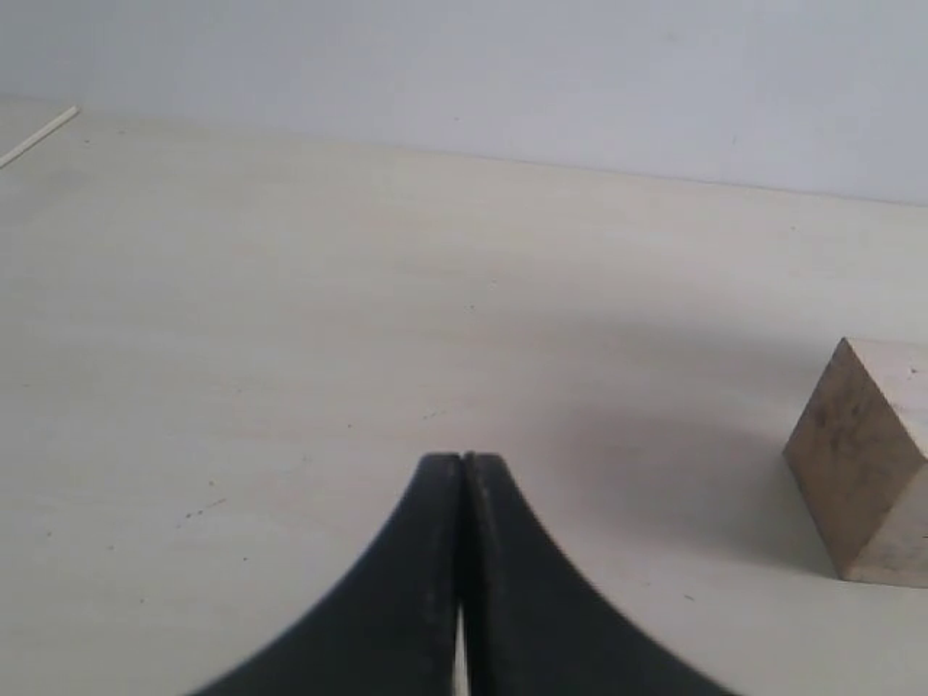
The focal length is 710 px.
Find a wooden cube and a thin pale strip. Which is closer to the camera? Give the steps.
Wooden cube: at (862, 463), depth ≈ 30.6 cm
Thin pale strip: at (42, 134), depth ≈ 61.9 cm
Comparison: 30.6 < 61.9
Closer: wooden cube
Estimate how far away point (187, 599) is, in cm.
28.1
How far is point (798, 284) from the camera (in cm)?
50.7
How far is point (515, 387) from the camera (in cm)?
39.7
